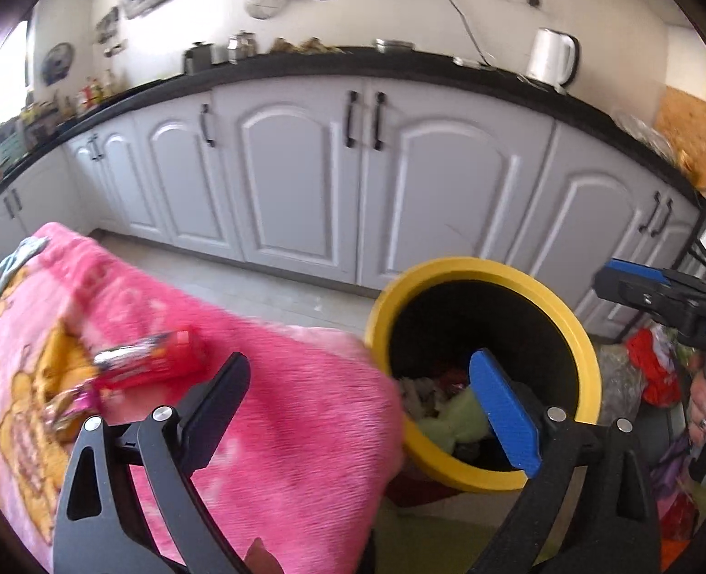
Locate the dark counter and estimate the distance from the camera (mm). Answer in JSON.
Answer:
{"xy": [402, 66], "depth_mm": 394}

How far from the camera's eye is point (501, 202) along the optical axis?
0.545m

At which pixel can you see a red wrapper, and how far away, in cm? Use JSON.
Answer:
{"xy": [147, 356], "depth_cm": 14.4}

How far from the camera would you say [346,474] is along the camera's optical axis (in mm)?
128

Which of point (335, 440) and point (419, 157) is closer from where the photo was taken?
point (335, 440)

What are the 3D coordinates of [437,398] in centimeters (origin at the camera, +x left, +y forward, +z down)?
(-13.0, 39.6, 17.3)

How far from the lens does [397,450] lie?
0.517 feet

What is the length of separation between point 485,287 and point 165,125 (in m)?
0.922

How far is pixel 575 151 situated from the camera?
39.5cm

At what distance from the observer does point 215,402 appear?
0.264 ft

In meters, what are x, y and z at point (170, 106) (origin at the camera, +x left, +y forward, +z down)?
(0.525, 0.551, -0.510)

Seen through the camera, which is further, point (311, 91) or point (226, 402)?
point (311, 91)

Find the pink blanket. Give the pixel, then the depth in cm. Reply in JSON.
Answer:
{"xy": [288, 424], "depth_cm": 14.7}

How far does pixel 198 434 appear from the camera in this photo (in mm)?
67

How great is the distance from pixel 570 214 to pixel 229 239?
100.1cm

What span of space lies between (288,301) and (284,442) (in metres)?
0.829

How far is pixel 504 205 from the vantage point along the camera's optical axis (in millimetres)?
548

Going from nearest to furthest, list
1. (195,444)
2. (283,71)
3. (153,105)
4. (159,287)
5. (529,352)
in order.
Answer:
1. (195,444)
2. (159,287)
3. (529,352)
4. (283,71)
5. (153,105)

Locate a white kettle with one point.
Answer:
(551,55)

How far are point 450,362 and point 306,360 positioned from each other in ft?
1.081

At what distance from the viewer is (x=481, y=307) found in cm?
35.5
